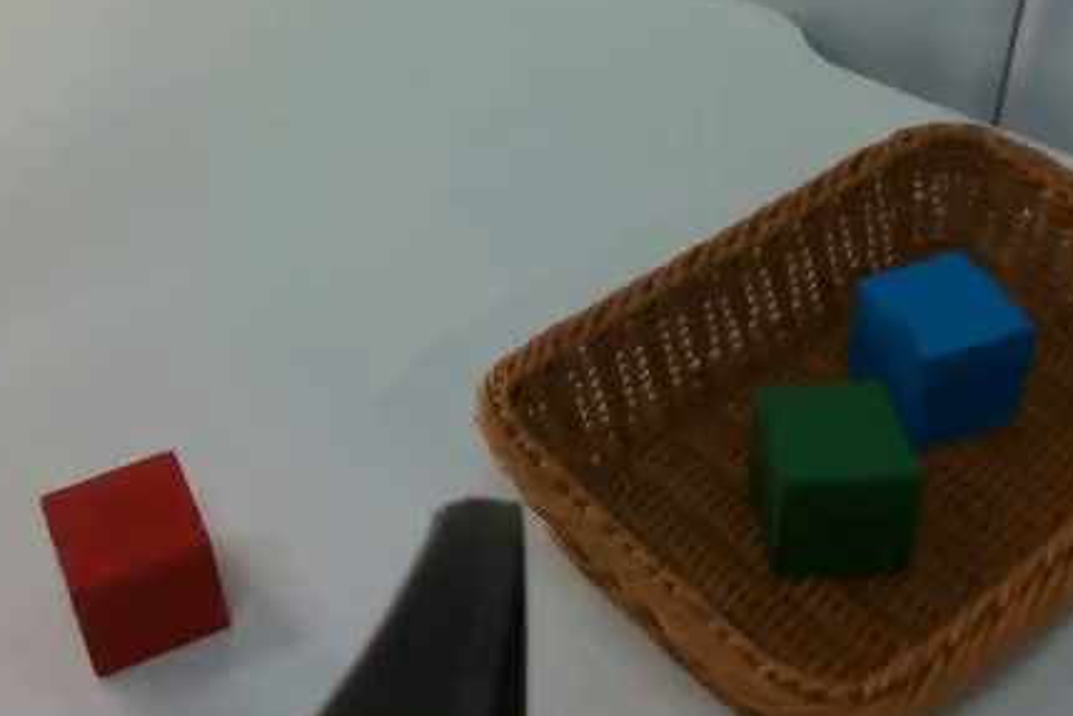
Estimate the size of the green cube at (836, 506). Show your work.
True span ≈ 6.8 cm
Endpoints: (831, 385), (839, 574)
Span in pixels = √((839 - 831)² + (574 - 385)²) = 189 px
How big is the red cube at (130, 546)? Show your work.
True span ≈ 6.7 cm
Endpoints: (105, 472), (167, 649)
Span in pixels = √((167 - 105)² + (649 - 472)²) = 188 px
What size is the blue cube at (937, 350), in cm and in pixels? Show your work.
True span ≈ 7.4 cm
Endpoints: (854, 374), (1032, 323)
Span in pixels = √((1032 - 854)² + (374 - 323)²) = 185 px
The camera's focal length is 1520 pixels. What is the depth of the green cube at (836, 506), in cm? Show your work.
Distance = focal length × true span / span in pixels = 1520 × 6.8 / 189 = 54.7 cm
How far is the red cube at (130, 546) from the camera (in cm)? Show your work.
Distance = focal length × true span / span in pixels = 1520 × 6.7 / 188 = 54.2 cm
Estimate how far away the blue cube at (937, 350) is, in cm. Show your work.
Distance = focal length × true span / span in pixels = 1520 × 7.4 / 185 = 60.8 cm
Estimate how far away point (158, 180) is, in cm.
77.8
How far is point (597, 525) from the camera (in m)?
0.513
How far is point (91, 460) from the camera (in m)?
0.627
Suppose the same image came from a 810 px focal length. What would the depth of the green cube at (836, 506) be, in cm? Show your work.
Distance = focal length × true span / span in pixels = 810 × 6.8 / 189 = 29.1 cm
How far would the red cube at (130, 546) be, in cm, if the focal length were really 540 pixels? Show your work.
Distance = focal length × true span / span in pixels = 540 × 6.7 / 188 = 19.2 cm
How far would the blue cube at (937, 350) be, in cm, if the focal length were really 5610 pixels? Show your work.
Distance = focal length × true span / span in pixels = 5610 × 7.4 / 185 = 224.4 cm
